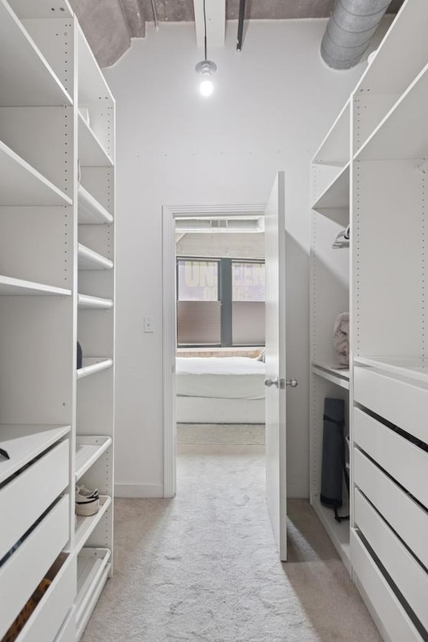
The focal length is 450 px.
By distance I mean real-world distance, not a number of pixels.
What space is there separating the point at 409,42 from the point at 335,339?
1556 millimetres

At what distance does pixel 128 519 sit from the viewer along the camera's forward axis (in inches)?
104

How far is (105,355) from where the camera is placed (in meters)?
2.13

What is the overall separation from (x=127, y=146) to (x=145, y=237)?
618 mm

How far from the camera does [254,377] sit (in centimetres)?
459

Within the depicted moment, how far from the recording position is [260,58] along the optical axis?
289 centimetres

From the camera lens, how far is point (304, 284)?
9.66 ft

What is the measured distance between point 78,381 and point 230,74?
220 cm

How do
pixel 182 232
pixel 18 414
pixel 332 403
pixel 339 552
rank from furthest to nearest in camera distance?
pixel 182 232, pixel 332 403, pixel 339 552, pixel 18 414

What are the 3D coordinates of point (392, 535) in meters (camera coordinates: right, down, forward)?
(0.62, 0.74, 1.59)

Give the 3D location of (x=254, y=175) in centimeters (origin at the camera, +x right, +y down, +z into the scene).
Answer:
(27, -96, 293)

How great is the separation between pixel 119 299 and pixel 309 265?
1.27 m

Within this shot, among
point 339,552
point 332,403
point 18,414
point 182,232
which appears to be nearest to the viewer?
point 18,414

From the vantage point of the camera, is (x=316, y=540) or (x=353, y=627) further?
(x=316, y=540)

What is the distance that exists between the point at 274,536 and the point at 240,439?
1.78 metres

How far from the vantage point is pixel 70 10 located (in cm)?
151

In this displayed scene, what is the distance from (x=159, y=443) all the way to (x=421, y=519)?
1.90m

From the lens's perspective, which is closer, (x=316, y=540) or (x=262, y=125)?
(x=316, y=540)

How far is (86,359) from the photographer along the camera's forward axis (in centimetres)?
211

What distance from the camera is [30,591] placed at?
122cm

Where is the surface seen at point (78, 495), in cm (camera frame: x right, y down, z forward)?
(-59, 76, 197)

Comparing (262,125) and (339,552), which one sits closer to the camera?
(339,552)

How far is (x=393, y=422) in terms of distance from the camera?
5.23ft
